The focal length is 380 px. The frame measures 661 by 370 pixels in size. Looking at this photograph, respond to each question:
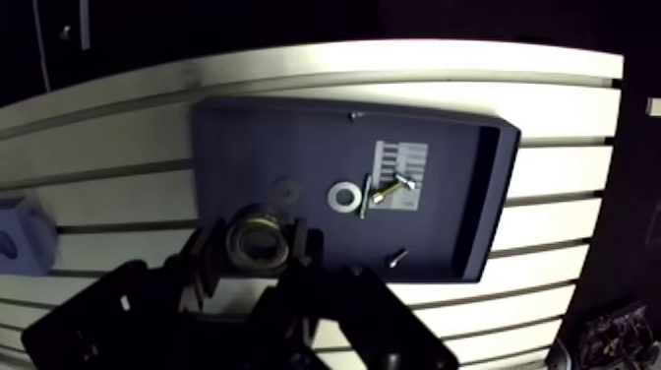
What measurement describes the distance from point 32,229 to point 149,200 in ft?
0.450

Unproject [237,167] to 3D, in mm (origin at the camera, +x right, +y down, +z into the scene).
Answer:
(-62, -19, 256)

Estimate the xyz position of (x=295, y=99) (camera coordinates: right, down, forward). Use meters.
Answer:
(-0.019, -0.059, 0.228)

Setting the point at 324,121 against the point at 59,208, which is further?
the point at 59,208

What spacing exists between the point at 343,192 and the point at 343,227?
2.9cm

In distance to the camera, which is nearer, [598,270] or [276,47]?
[276,47]

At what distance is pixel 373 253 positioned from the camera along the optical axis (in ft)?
0.940

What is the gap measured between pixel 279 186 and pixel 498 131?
0.152 m

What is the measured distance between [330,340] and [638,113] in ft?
5.443

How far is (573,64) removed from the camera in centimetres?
22.6

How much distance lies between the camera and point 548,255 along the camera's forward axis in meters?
0.301

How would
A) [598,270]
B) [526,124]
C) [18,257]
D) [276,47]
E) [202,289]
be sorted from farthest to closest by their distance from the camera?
[598,270]
[18,257]
[526,124]
[276,47]
[202,289]

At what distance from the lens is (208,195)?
0.805ft

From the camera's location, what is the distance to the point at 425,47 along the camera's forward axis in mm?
226

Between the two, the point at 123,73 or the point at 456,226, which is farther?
the point at 456,226

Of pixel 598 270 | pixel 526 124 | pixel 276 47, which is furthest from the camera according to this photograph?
pixel 598 270

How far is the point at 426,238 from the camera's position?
0.282 meters

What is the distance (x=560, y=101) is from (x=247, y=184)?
24.1cm

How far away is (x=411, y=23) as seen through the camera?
0.742ft

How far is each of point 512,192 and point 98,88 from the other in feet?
1.068

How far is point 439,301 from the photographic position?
0.326m

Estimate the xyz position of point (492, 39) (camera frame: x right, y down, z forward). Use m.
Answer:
(0.113, -0.106, 0.224)

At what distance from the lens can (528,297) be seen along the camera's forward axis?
0.324 meters
